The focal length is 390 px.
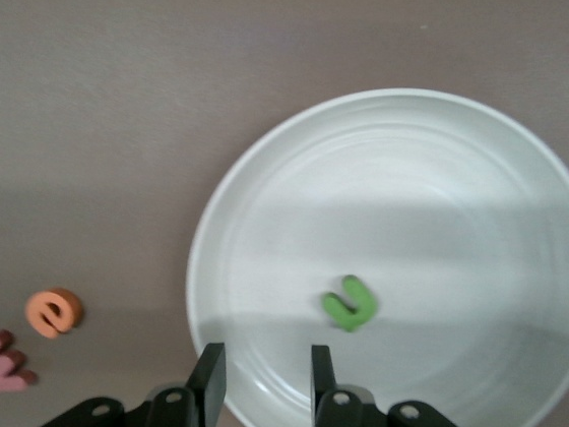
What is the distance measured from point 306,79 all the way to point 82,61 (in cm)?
11.4

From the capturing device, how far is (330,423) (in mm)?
103

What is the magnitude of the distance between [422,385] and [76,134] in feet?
0.76

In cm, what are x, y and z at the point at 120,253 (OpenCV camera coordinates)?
(-9.0, 2.2, 21.7)

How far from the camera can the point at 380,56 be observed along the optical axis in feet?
0.65

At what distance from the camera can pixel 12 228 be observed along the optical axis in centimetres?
21.8

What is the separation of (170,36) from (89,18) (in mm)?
41

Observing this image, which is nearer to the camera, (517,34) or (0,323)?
(517,34)

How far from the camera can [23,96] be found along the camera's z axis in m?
0.21

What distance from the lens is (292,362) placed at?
216mm

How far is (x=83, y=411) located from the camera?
0.11 metres

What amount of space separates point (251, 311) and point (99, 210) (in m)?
0.10

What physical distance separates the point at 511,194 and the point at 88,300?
0.760 feet

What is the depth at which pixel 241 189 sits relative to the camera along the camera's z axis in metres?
0.19

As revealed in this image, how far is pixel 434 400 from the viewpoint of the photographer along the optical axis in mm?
212

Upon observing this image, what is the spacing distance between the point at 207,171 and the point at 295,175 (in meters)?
0.05

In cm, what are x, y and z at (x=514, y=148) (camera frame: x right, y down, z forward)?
(10.7, -3.0, 17.9)

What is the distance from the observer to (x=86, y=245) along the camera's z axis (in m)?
0.22

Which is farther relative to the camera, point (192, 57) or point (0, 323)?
point (0, 323)

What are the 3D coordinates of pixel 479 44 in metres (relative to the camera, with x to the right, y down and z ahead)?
(0.097, -0.084, 0.194)

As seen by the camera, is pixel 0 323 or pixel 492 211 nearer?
pixel 492 211
